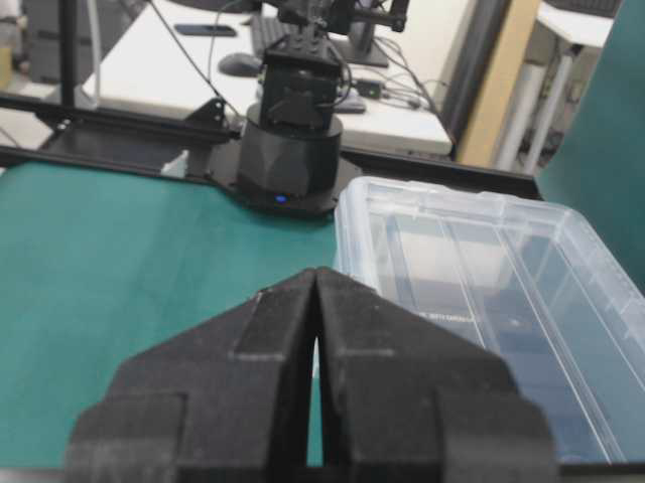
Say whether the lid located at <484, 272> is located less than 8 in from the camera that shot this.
nope
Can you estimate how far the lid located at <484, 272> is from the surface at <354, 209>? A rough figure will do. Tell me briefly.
About 5 in, straight-line.
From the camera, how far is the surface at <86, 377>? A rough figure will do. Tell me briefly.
Around 17 in.
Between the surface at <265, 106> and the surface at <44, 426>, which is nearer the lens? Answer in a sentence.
The surface at <44, 426> is in front.
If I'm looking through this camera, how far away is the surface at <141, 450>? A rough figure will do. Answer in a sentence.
Its depth is about 3 in.
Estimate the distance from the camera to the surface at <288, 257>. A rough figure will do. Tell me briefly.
24 in, roughly.
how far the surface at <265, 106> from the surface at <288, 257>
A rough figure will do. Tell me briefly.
Roughly 6 in.
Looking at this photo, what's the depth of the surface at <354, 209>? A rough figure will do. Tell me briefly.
About 19 in from the camera.
